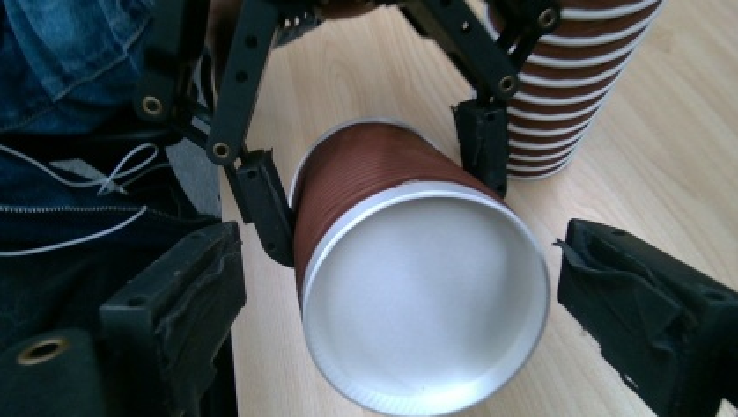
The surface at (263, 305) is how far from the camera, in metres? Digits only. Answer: 0.286
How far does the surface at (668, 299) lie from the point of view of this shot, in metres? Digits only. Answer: 0.064
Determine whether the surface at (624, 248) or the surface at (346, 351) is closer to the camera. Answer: surface at (624, 248)
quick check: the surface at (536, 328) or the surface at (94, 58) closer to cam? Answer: surface at (536, 328)
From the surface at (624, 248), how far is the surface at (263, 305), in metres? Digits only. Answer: 0.256
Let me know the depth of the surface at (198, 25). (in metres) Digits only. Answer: 0.114
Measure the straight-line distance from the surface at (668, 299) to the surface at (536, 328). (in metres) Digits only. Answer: 0.041
